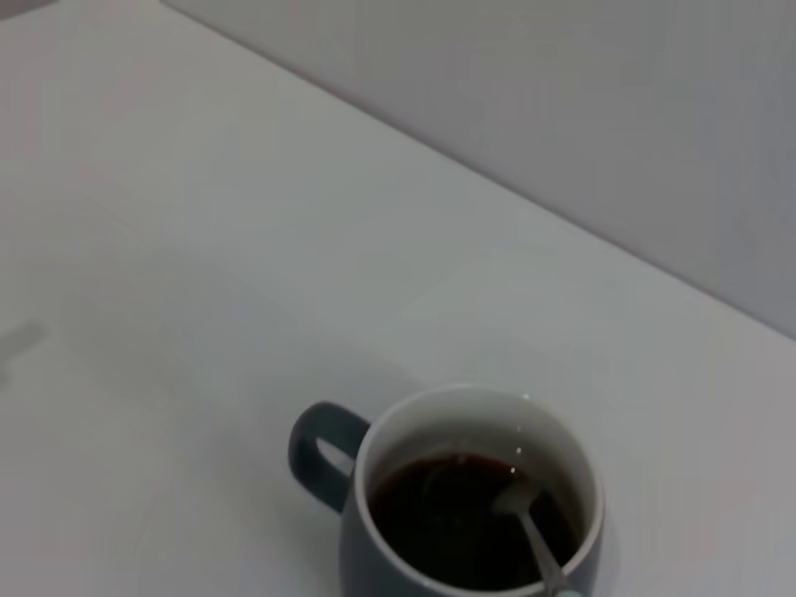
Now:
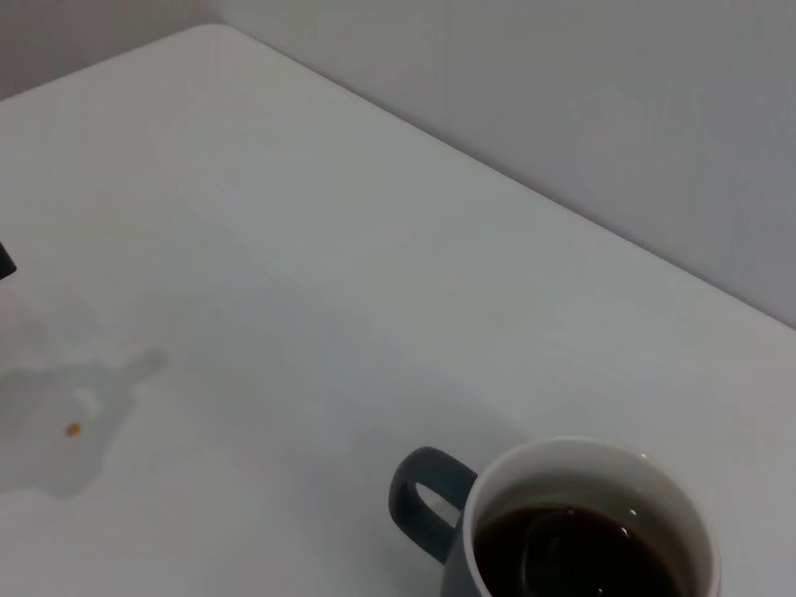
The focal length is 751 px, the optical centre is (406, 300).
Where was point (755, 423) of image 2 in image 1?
[640, 370]
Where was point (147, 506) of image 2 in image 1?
[40, 478]
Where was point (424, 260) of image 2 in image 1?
[327, 223]
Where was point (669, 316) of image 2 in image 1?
[563, 272]
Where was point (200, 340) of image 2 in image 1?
[94, 308]
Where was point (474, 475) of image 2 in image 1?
[368, 425]
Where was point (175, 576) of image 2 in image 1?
[72, 545]
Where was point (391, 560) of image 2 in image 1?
[293, 516]
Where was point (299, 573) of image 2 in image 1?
[200, 535]
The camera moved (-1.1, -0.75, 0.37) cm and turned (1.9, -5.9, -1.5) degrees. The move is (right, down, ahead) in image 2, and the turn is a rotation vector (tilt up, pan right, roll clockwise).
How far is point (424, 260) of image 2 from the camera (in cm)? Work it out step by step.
In image 1: (327, 223)
Lens distortion: small
With the camera's turn undone = (327, 223) rotated by (-1.9, 5.9, 1.5) degrees = (406, 247)
Parallax in x = 406 − 424 = -18 px
Pixels from centre = 406 − 406 = 0 px
Depth = (focal length × move right − pixels from centre × move ahead) ÷ parallax = (751 × (-1.1) − 0 × 0.37) ÷ (-18) = (-826.1 − 0) ÷ (-18) = -826.1 ÷ (-18) = 45.9 cm
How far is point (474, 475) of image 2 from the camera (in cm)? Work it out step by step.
In image 1: (368, 425)
Lens distortion: small
With the camera's turn undone = (368, 425) rotated by (-1.9, 5.9, 1.5) degrees = (442, 451)
Parallax in x = 442 − 474 = -32 px
Pixels from centre = 442 − 406 = 36 px
Depth = (focal length × move right − pixels from centre × move ahead) ÷ parallax = (751 × (-1.1) − 36 × 0.37) ÷ (-32) = (-826.1 − 13.32) ÷ (-32) = -839.42 ÷ (-32) = 26.2 cm
